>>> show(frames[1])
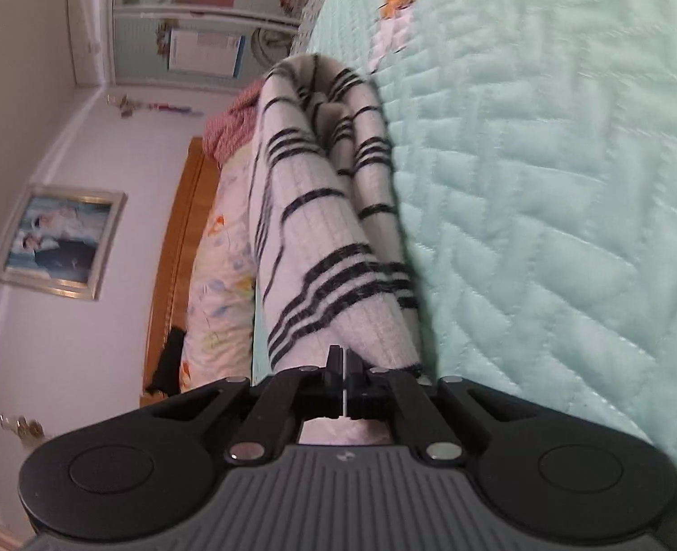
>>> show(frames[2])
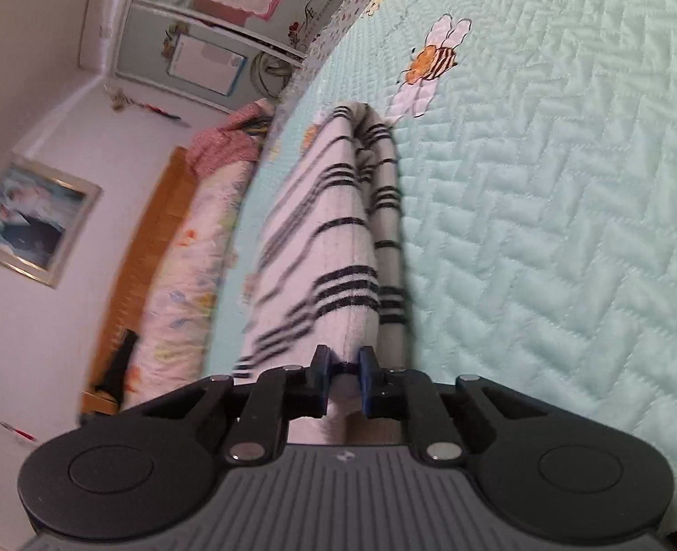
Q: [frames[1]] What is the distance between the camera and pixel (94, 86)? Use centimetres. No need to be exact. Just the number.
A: 199
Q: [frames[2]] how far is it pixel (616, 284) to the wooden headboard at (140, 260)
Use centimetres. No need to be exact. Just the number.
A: 184
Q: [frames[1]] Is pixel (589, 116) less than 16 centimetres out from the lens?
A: yes
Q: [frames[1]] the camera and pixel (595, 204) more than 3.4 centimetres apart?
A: yes
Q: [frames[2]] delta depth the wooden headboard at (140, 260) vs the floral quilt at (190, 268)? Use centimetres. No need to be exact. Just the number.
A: 44
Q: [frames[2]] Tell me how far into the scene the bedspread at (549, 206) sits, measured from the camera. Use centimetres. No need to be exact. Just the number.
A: 12
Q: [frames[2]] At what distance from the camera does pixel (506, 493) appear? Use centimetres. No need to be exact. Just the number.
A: 4
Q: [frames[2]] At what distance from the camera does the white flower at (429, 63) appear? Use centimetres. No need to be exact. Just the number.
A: 26
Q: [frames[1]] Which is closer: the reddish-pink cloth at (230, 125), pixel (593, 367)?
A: pixel (593, 367)
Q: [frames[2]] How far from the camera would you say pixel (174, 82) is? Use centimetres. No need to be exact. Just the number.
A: 220
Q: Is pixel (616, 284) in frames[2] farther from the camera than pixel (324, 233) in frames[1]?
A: no
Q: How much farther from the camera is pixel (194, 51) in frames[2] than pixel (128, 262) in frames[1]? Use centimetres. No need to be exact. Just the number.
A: 36
